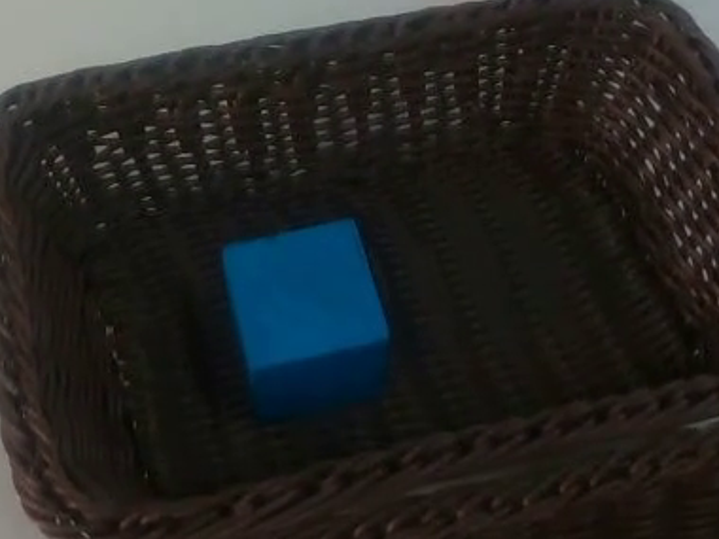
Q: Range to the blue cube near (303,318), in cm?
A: Around 39.5 cm.
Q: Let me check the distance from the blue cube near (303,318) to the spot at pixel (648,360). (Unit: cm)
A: Roughly 14.7 cm in a straight line.
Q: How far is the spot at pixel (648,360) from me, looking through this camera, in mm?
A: It's roughly 458 mm from the lens.
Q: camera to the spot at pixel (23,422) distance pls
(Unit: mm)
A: That's 363 mm.
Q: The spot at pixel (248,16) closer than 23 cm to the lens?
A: no
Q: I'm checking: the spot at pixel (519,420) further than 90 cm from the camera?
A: no
